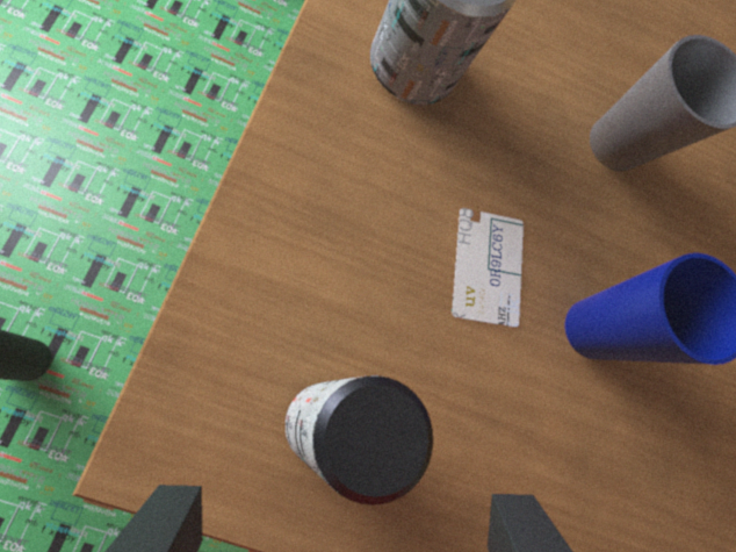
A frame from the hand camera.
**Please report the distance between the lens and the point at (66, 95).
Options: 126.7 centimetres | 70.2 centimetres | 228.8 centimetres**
126.7 centimetres

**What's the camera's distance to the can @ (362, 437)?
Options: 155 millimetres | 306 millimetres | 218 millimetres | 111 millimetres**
218 millimetres

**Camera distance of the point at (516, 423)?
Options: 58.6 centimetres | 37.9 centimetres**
37.9 centimetres

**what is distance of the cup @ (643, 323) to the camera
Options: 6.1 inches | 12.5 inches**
12.5 inches

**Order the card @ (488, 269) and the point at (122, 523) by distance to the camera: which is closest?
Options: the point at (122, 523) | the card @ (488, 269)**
the card @ (488, 269)

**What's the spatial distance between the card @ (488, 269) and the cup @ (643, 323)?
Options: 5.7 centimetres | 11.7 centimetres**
11.7 centimetres

